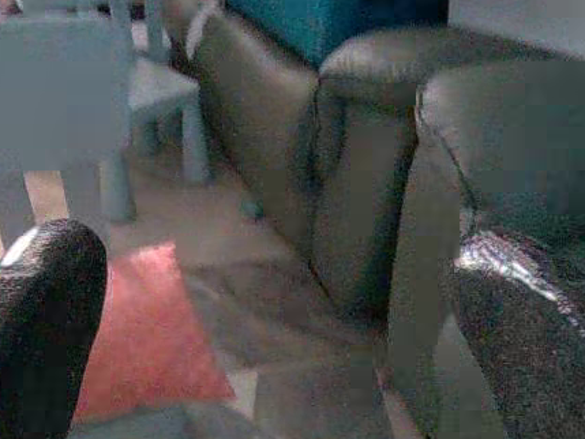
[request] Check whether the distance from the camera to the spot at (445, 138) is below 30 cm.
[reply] no
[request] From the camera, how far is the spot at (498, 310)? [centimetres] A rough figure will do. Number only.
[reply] 9
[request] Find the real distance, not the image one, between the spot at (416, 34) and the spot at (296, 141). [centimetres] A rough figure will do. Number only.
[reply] 28
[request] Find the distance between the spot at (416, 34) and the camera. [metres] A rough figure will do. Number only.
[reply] 0.86
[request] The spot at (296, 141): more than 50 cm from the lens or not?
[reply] yes
